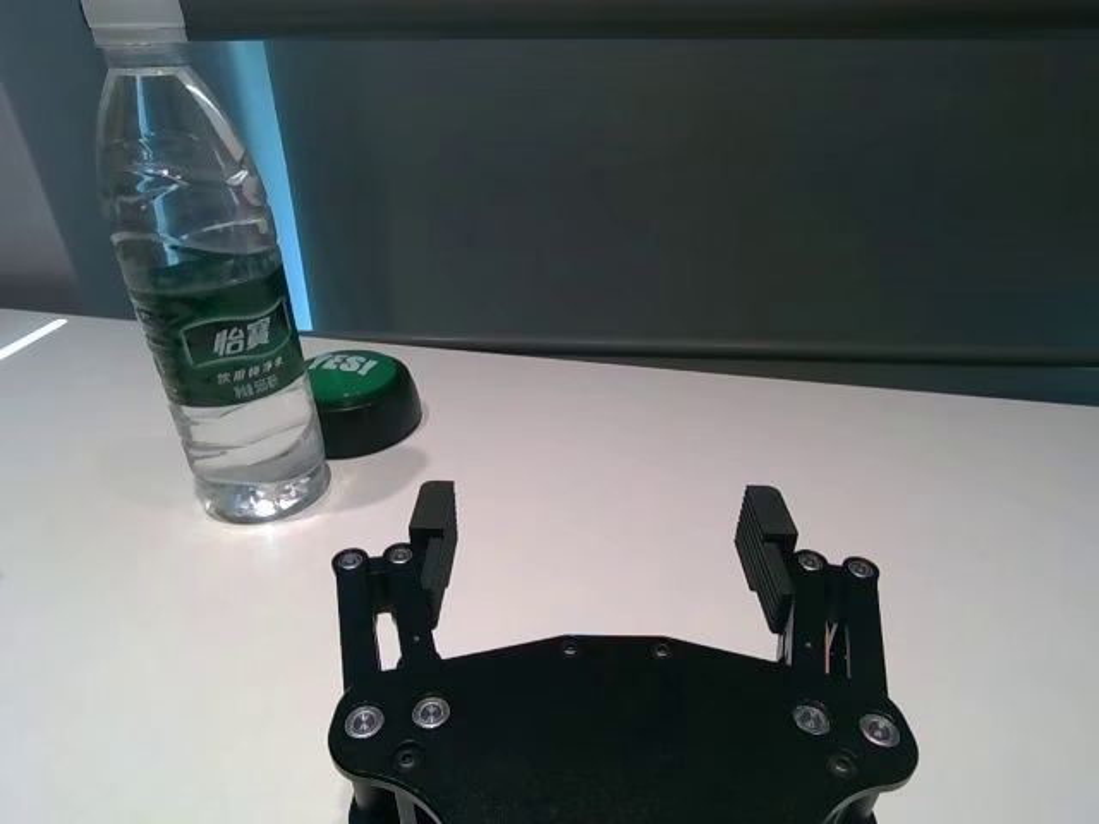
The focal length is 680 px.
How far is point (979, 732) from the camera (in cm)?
23.8
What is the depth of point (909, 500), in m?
0.35
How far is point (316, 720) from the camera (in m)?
0.24
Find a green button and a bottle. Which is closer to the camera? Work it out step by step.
Green button: at (349, 376), depth ~ 39.7 cm
Bottle: at (181, 189), depth ~ 26.5 cm
Comparison: 26.5 < 39.7
Closer to the camera: bottle
